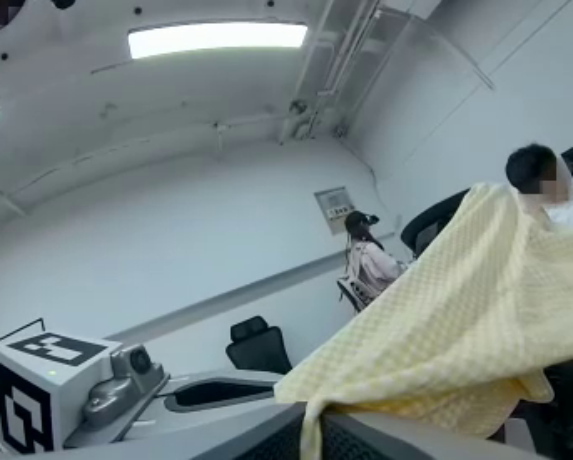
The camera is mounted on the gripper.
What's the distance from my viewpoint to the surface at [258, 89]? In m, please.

about 2.657 meters

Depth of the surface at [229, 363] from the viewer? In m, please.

about 2.173 meters

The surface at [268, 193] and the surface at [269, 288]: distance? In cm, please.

about 106.3 centimeters

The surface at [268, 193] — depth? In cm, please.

about 288.6 centimeters

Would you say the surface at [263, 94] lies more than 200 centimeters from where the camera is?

yes

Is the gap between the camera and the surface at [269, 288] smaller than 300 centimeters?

yes

